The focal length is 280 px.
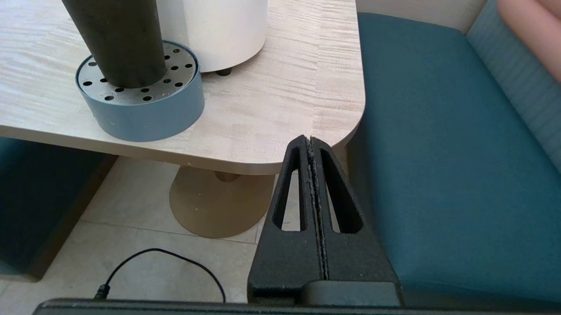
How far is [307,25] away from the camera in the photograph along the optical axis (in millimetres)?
451

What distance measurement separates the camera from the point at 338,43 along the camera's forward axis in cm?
41.7

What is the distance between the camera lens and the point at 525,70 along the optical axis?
0.817 m

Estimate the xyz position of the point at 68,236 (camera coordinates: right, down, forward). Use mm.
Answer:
(-701, 255, 910)

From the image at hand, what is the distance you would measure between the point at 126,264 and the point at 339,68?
34.69 inches

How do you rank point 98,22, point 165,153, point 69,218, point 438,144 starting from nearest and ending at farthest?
point 98,22, point 165,153, point 438,144, point 69,218

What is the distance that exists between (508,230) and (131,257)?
1007 millimetres

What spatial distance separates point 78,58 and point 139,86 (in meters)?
0.181

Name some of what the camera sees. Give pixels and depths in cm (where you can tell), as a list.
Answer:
- black cable [155, 250]
- cup [118, 40]: 23.2 cm
- tray [144, 113]: 26.2 cm

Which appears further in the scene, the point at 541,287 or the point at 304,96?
the point at 541,287

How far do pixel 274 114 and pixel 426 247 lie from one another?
41.7cm

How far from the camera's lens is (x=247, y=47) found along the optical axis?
1.181 ft

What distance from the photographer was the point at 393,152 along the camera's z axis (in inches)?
25.97

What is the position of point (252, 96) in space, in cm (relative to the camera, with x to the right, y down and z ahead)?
(-3.7, -7.6, 34.1)

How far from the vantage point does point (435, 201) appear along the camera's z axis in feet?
1.934

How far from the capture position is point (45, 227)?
0.785 meters

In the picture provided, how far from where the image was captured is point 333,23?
456 millimetres

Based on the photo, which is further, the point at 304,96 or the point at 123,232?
the point at 123,232
